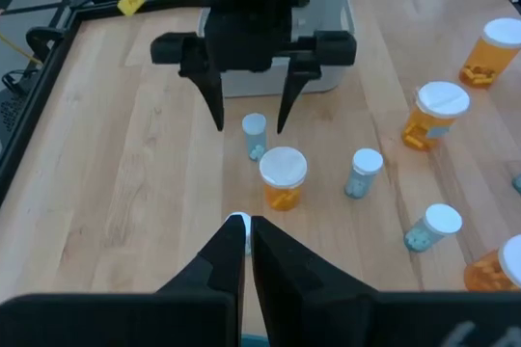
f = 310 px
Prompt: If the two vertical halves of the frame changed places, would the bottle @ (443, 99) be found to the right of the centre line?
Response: no

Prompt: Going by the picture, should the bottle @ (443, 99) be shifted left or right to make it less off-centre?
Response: left

